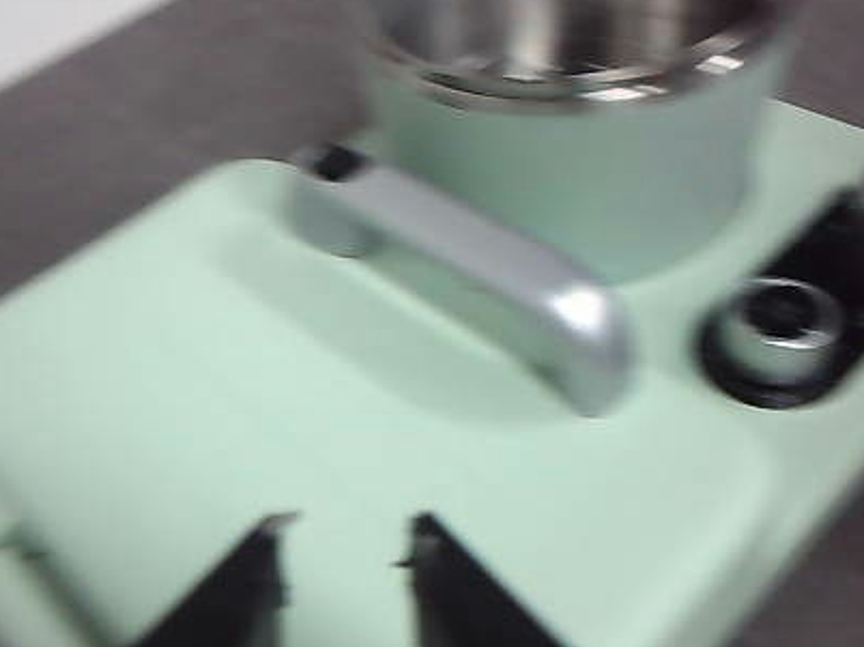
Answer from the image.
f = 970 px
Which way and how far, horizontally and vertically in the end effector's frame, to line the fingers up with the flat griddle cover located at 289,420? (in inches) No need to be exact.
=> 1 inch left / 3 inches down
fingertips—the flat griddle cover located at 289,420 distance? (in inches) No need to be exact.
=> Roughly 7 inches
